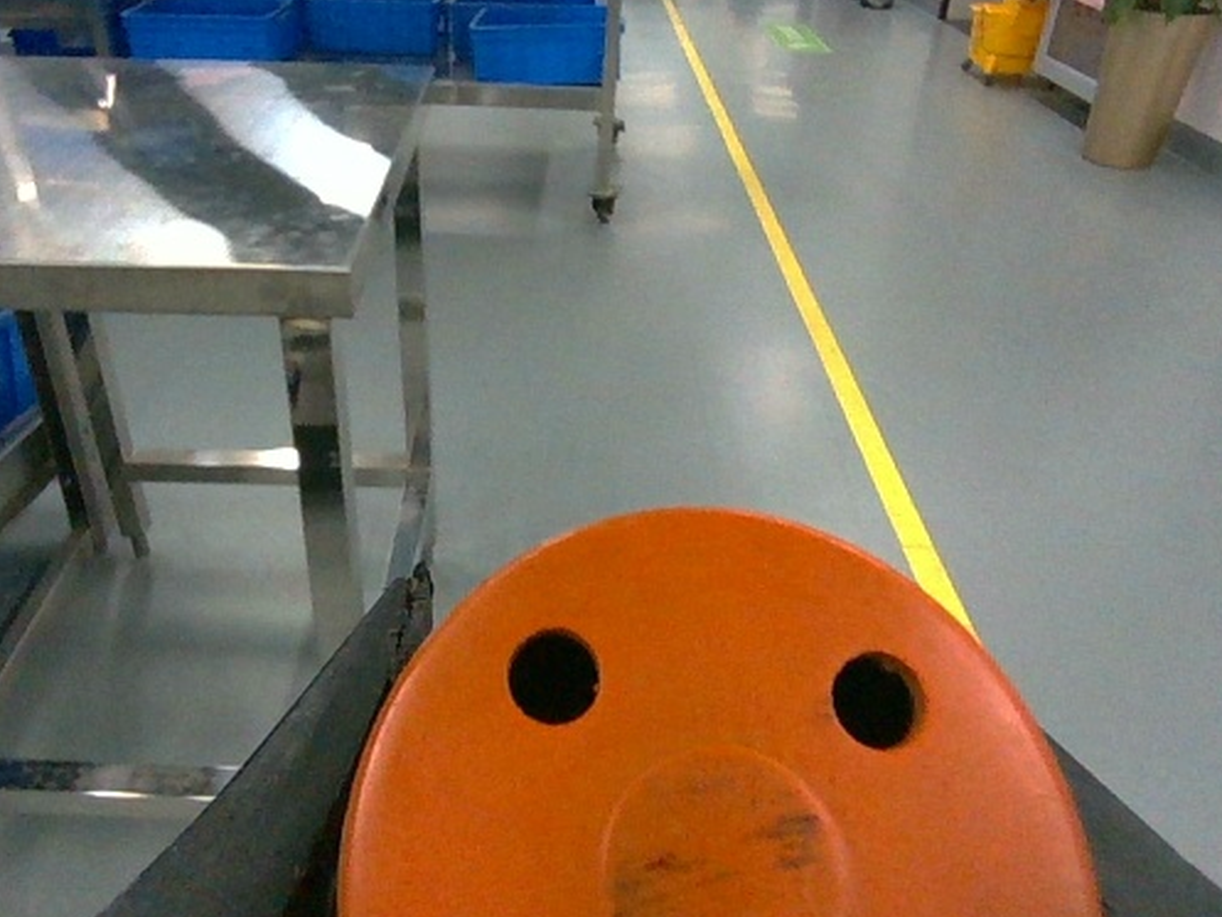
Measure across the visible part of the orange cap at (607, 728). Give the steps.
Actual span: about 4.6 cm
Edges: (372, 728), (1038, 728)
Span in the image = 1038 - 372 = 666 px
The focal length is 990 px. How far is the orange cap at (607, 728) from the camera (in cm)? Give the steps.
Depth = focal length * actual span / span in the image = 990 * 4.6 / 666 = 6.8 cm
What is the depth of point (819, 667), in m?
0.065
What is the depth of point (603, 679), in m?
0.065
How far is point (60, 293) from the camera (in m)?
0.712
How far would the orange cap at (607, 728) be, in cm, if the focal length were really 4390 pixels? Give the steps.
Depth = focal length * actual span / span in the image = 4390 * 4.6 / 666 = 30.3 cm
